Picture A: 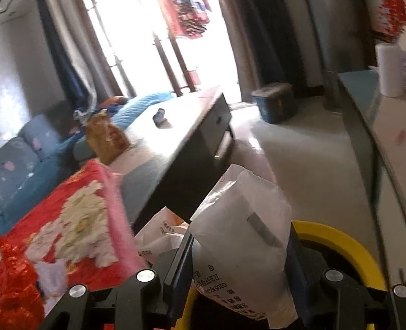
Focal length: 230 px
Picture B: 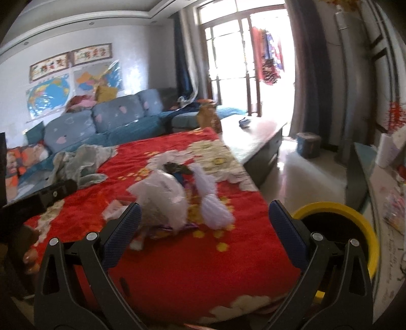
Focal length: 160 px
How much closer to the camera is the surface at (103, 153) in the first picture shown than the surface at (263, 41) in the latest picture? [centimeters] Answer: 88.6
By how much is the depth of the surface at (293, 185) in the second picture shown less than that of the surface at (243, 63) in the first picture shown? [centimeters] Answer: 67.2
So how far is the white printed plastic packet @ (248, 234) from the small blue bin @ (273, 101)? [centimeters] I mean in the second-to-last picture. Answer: 170.3
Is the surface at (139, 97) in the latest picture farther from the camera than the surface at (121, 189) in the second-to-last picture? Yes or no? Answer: Yes.
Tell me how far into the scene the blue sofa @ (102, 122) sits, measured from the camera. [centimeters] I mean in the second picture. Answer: 216.0
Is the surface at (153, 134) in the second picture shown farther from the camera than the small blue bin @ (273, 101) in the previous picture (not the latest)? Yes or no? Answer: Yes.
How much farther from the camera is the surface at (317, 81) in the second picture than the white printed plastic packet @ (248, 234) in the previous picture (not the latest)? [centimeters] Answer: 121.1
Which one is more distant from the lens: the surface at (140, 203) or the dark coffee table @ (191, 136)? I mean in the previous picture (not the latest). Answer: dark coffee table @ (191, 136)
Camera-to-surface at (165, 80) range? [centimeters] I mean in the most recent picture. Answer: 321.3
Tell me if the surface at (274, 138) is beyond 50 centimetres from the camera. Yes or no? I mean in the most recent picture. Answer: Yes.
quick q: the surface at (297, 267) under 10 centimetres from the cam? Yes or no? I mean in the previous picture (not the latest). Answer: Yes.
